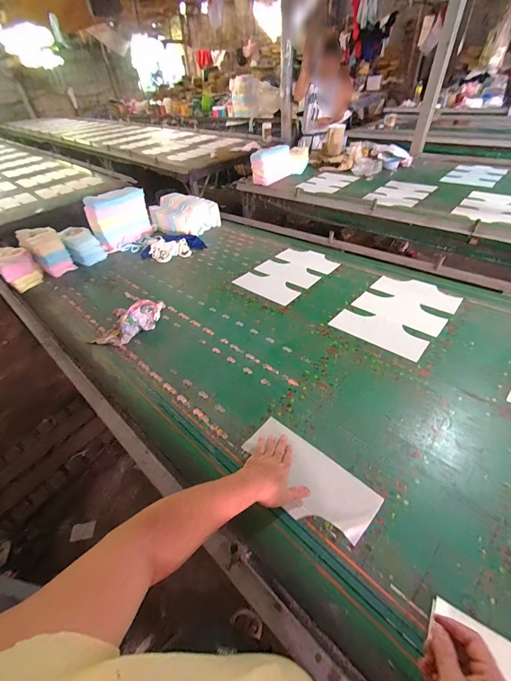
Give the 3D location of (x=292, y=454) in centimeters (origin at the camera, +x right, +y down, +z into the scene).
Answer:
(8.9, 26.9, 69.5)

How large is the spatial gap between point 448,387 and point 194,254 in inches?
49.45

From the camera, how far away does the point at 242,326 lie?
107.7 cm

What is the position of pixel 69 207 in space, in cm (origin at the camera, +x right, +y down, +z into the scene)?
(-135.9, -97.5, 215.1)

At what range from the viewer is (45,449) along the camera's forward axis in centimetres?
165.8

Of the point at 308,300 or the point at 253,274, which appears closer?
the point at 308,300

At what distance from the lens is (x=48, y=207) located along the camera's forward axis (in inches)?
80.99

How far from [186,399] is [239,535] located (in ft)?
1.23

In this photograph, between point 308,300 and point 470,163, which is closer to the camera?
point 308,300

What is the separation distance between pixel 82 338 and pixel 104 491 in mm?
917

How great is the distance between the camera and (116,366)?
99.6 centimetres

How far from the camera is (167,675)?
0.877 feet

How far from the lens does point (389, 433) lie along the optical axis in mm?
723

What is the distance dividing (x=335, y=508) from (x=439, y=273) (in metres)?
1.02

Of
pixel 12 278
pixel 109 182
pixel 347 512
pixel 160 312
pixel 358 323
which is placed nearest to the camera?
pixel 347 512

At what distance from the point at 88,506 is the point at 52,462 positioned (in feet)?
1.11

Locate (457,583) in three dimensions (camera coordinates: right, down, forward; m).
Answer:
(0.352, 0.422, 0.511)

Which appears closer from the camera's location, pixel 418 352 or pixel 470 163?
pixel 418 352

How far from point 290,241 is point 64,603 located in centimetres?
151.3

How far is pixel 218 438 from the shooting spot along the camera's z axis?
0.76 metres

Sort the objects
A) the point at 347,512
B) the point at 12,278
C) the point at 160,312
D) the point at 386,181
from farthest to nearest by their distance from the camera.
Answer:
the point at 386,181
the point at 12,278
the point at 160,312
the point at 347,512

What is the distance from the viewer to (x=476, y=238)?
1427 mm

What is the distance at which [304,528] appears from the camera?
0.59 meters
